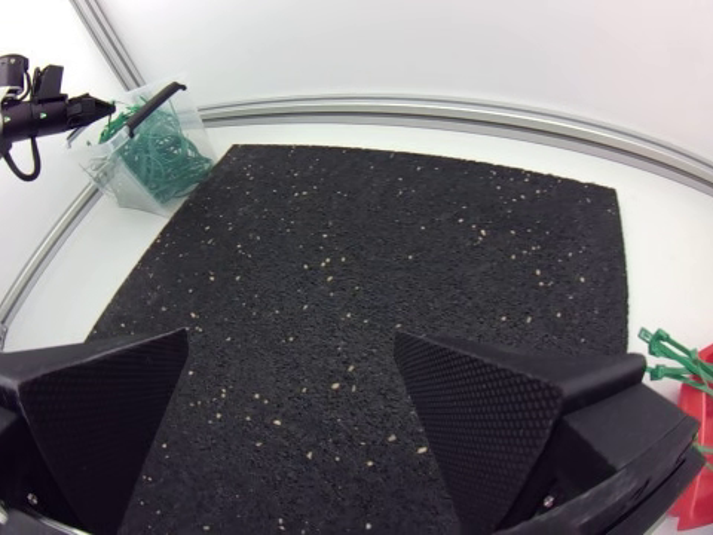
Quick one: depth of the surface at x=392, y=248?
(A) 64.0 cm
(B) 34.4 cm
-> (B)
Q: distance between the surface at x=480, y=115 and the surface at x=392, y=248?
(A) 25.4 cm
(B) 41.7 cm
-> (A)
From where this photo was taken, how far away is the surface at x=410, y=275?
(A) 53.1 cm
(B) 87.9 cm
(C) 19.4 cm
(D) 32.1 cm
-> (D)
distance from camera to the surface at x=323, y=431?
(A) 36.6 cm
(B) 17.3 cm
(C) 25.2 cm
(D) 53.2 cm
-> (C)
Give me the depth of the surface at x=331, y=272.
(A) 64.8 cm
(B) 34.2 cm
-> (B)
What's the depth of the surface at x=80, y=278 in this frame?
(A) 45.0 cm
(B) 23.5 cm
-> (A)
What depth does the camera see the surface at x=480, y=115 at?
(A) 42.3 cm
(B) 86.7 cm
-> (A)
